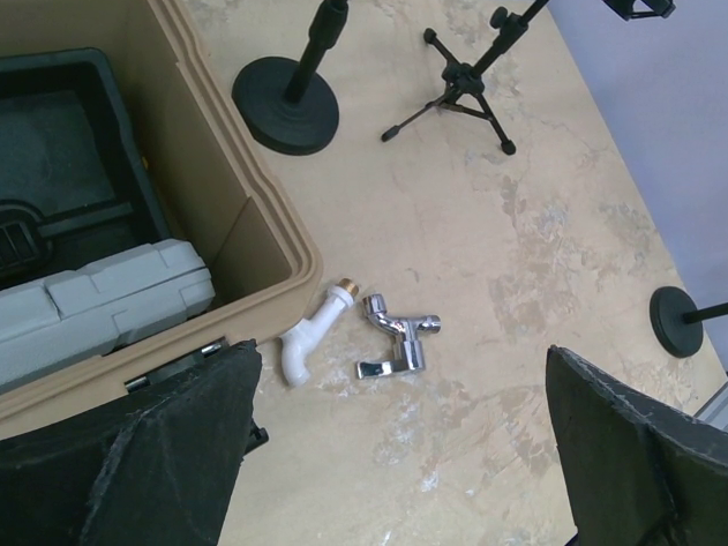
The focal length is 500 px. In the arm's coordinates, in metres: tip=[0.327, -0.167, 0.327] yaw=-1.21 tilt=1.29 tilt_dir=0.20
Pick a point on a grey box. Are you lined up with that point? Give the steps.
Grey box: at (72, 314)
Where the gripper would land if lowered vertically: (229, 437)
Gap right in the picture ≈ -0.106 m
Gap up in the picture ≈ 0.042 m
Picture right, in the arm's axes = (cos(yaw), sin(yaw)) = (cos(-1.21), sin(-1.21)) = (0.353, -0.936)
Picture up, in the arm's axes = (-sin(yaw), cos(yaw)) = (0.936, 0.353)
Move = gap right · picture right + gap up · picture up = -0.106 · (0.353, -0.936) + 0.042 · (0.936, 0.353) = (0.002, 0.114) m
Goal = tip + move = (0.327, -0.167) + (0.002, 0.114) = (0.329, -0.053) m
Length of the move = √(0.002² + 0.114²) = 0.114 m
Lined up (within 0.02 m)? 0.114 ≥ 0.02, so no
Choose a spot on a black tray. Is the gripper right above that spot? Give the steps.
Black tray: at (37, 118)
Where the gripper would land if lowered vertically: (229, 437)
Gap right in the picture ≈ -0.165 m
Gap up in the picture ≈ 0.188 m
Picture right, in the arm's axes = (cos(yaw), sin(yaw)) = (cos(-1.21), sin(-1.21)) = (0.353, -0.936)
Picture up, in the arm's axes = (-sin(yaw), cos(yaw)) = (0.936, 0.353)
Move = gap right · picture right + gap up · picture up = -0.165 · (0.353, -0.936) + 0.188 · (0.936, 0.353) = (0.118, 0.221) m
Goal = tip + move = (0.327, -0.167) + (0.118, 0.221) = (0.445, 0.054) m
Length of the move = √(0.118² + 0.221²) = 0.251 m
Lined up (within 0.02 m)? 0.251 ≥ 0.02, so no
